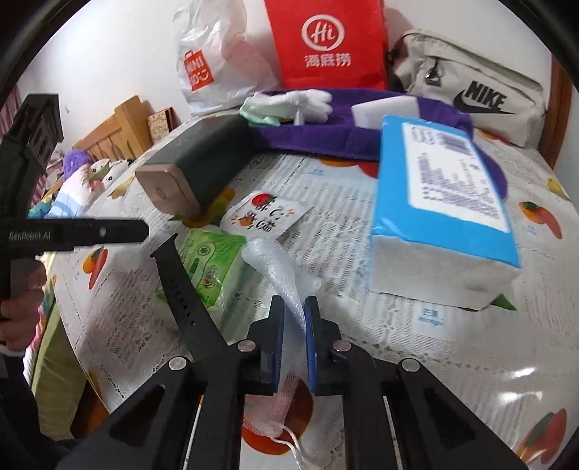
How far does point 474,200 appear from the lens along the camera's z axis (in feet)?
0.30

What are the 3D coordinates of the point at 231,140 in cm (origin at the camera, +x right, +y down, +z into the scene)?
(-6.8, -11.3, 21.4)

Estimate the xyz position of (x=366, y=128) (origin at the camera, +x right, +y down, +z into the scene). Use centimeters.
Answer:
(7.5, -12.3, 20.0)

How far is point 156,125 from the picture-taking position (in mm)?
712

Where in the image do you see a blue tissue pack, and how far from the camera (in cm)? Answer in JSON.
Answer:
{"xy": [442, 203], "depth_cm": 9.5}

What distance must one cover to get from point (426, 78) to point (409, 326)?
43.1 centimetres

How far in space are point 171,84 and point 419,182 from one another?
923 mm

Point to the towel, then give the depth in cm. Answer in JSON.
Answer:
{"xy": [308, 137], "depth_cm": 22.2}

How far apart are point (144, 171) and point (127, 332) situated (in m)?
0.15

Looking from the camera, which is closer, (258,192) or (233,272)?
(233,272)

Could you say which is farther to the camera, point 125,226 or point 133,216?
point 133,216

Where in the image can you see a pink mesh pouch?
(279, 409)

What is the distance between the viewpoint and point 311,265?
0.505 feet

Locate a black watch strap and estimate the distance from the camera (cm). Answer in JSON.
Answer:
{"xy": [185, 289], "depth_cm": 12.6}

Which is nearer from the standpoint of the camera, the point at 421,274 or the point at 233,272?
the point at 421,274

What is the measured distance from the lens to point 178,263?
14.1cm

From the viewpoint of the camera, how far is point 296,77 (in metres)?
0.39

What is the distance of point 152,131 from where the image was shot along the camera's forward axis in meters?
0.73

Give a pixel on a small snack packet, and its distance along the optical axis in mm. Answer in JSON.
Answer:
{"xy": [264, 213], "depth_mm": 186}

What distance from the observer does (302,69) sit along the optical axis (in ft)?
1.20

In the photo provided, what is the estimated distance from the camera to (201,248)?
144 millimetres

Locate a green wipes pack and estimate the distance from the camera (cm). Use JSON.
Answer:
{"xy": [210, 260], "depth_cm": 13.7}

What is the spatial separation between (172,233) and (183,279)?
92 mm
